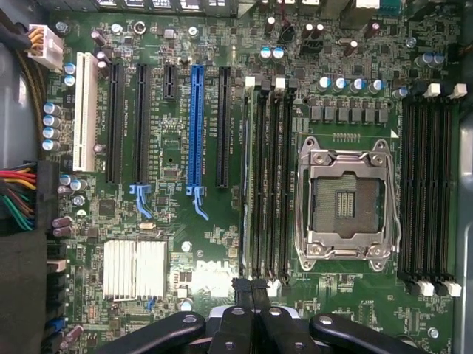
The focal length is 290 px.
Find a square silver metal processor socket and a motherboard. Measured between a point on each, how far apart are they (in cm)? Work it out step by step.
Square silver metal processor socket: at (347, 220), depth ≈ 22.6 cm
Motherboard: at (273, 144), depth ≈ 22.5 cm
Difference in the image plane ≈ 8.3 cm
Depth difference = 22.6 - 22.5 = 0.1 cm
Total distance = sqrt(difference in the image plane^2 + depth difference^2) = sqrt(8.3^2 + 0.1^2) = 8.3 cm
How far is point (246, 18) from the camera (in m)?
0.227
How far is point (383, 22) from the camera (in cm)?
23.0
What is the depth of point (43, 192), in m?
0.203
